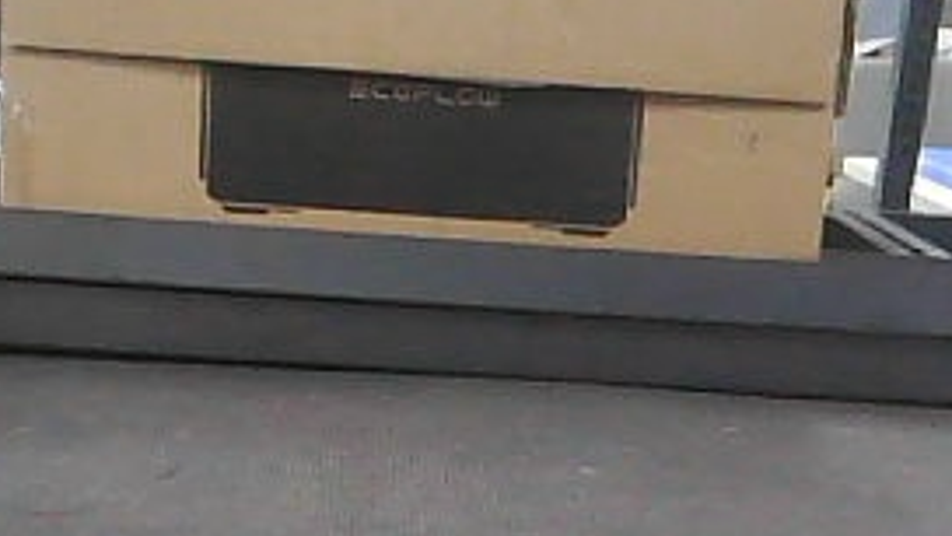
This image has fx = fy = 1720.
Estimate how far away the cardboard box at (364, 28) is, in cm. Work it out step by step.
Real span ≈ 46.0 cm
Edges: (4, 4), (838, 60)
Apparent span = sqrt((838 - 4)^2 + (60 - 4)^2) = 836 px
Distance from the camera = focal length * real span / apparent span = 1720 * 46.0 / 836 = 94.6 cm
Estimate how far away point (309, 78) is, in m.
0.952
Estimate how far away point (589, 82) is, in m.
0.951
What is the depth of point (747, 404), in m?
0.960
